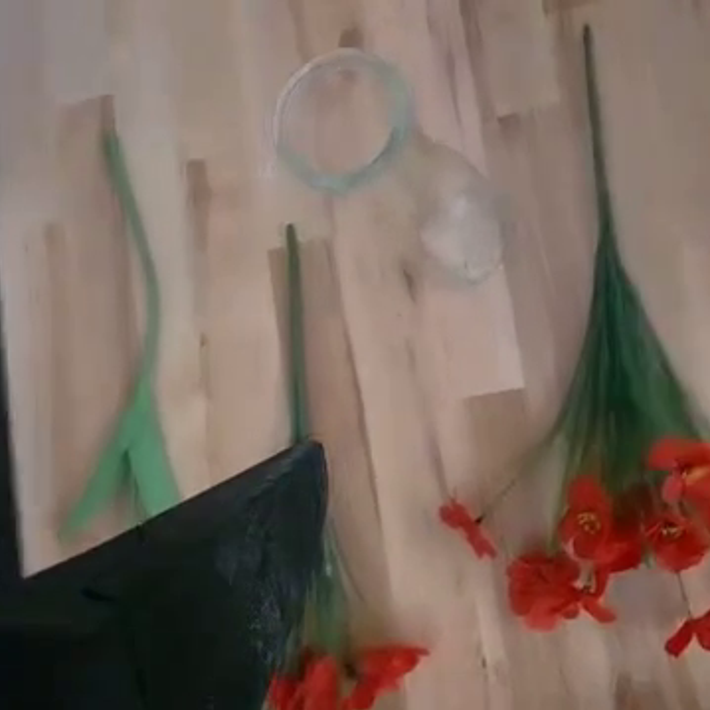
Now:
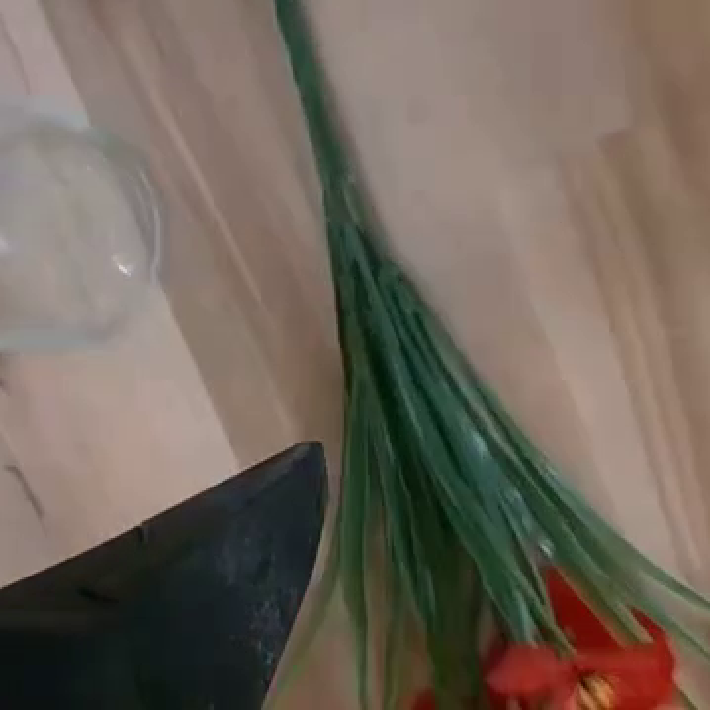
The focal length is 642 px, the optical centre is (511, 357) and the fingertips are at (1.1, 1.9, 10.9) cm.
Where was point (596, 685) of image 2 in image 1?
[691, 473]
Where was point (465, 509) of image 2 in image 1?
[642, 391]
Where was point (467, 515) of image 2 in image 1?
[642, 393]
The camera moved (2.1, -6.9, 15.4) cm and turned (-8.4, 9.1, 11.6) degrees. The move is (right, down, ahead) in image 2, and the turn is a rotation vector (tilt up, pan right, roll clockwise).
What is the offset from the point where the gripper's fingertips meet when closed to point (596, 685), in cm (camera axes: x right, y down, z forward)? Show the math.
In image 1: (691, 473)
Lens distortion: small
Corrected for the turn = (691, 473) rotated by (8.4, -9.1, -11.6) degrees = (593, 349)
Parallax in y = 349 - 685 = -336 px
Pixels from centre = 349 - 357 = -8 px
Depth = (focal length * move down - pixels from centre * move ahead) / parallax = (642 * (-6.9) - (-8) * 15.4) / (-336) = (-4429.8 - (-123.2)) / (-336) = -4306.6 / (-336) = 12.8 cm
Right of the camera = (x - centre x) * depth / focal length = (596 - 511) * 12.8 / 642 = 1.7 cm
Down from the camera = (y - centre y) * depth / focal length = (685 - 357) * 12.8 / 642 = 6.5 cm
From the fingertips = (right, down, depth) - fingertips = (1.7, 6.5, 12.8) - (1.1, 1.9, 10.9) = (0.6, 4.6, 1.9) cm
Would the fingertips close on that exact spot? no
